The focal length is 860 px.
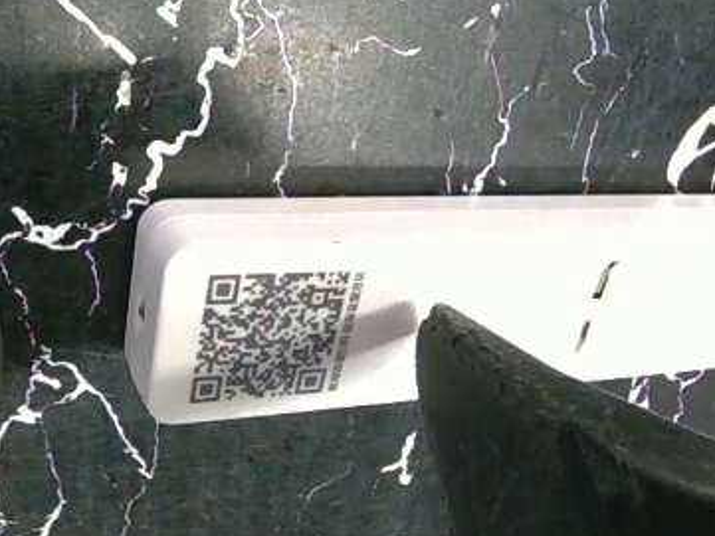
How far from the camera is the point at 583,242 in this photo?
0.170 metres

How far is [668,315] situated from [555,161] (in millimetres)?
39

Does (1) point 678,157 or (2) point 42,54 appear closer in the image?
(2) point 42,54

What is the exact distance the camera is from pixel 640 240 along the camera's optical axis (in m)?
0.177

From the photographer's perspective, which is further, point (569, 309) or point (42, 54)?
point (569, 309)

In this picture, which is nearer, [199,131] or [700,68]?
[199,131]

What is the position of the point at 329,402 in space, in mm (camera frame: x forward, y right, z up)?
(159, -6, -24)

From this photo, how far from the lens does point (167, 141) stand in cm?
14.2

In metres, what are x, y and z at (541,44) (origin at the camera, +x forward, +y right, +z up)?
(0.167, 0.034, 0.043)

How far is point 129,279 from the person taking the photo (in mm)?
152

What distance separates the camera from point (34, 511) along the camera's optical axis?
168 millimetres

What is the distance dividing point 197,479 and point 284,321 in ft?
0.191

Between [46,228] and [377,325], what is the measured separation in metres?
0.060

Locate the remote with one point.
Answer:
(466,301)

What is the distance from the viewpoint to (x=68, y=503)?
171mm

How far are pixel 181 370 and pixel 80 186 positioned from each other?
0.035 metres

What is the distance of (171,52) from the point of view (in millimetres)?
135

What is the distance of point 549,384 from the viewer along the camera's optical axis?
10.9 centimetres
